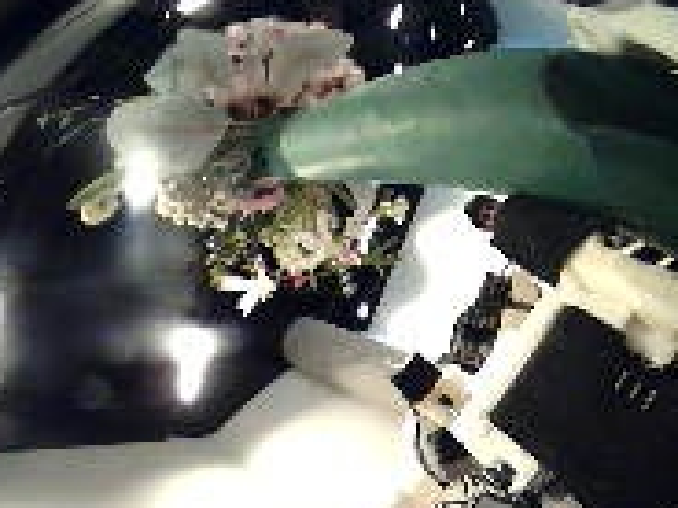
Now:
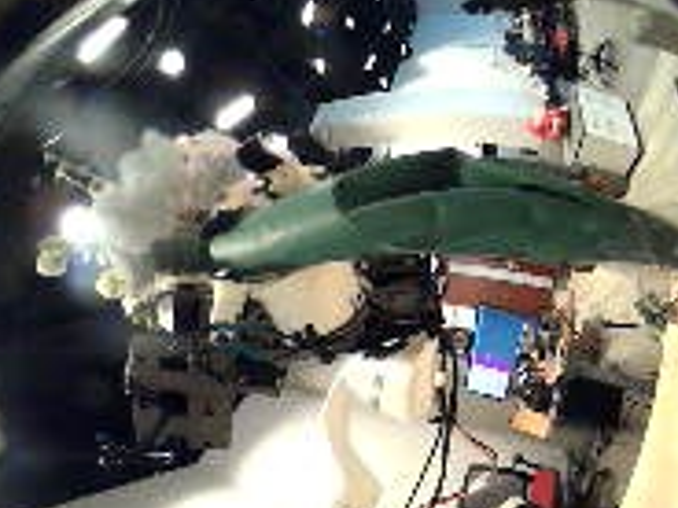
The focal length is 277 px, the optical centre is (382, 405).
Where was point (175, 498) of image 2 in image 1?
[182, 466]
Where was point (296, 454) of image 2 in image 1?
[311, 446]
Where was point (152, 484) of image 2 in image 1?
[162, 448]
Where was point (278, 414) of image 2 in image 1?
[300, 403]
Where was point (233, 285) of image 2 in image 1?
moved
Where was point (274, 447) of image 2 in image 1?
[291, 435]
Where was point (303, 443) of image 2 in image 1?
[320, 436]
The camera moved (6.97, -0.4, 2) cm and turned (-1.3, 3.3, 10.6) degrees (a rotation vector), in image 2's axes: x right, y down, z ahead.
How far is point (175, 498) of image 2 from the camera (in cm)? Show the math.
In image 1: (182, 466)
Lens distortion: too large to triangulate
Estimated depth ≈ 203.9 cm
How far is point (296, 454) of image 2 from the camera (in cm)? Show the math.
In image 1: (311, 446)
Lens distortion: small
Without the rotation = (311, 446) rotated by (1.3, -3.3, -10.6) degrees = (302, 454)
Parallax in x = 302 − 296 = 6 px, too small to triangulate
Estimated depth ≈ 259.4 cm
